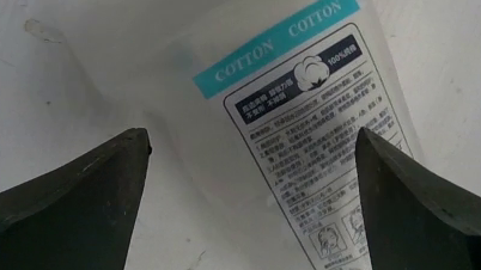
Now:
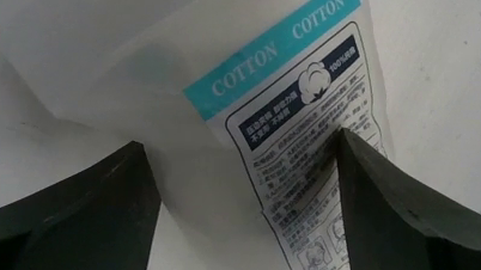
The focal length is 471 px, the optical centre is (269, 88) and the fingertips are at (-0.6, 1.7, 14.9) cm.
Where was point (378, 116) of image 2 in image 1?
[399, 116]
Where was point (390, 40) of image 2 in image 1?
[421, 56]
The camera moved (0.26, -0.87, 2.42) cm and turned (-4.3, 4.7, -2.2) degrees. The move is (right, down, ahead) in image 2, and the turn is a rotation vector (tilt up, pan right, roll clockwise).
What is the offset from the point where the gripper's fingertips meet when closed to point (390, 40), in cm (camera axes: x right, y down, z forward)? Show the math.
Match in image 1: (421, 56)
Lens distortion: small, but the point shifts too little to triangulate reliably
Estimated depth ≈ 18.9 cm
Right of the camera = (x − centre x) × depth ÷ focal length = (390 − 269) × 18.9 ÷ 471 = 4.9 cm
Down from the camera = (y − centre y) × depth ÷ focal length = (40 − 88) × 18.9 ÷ 471 = -1.9 cm
Offset = (right, down, depth) − fingertips = (4.9, -1.9, 18.9) − (-0.6, 1.7, 14.9) = (5.5, -3.6, 4.0) cm
Would closing now pinch that exact spot? no
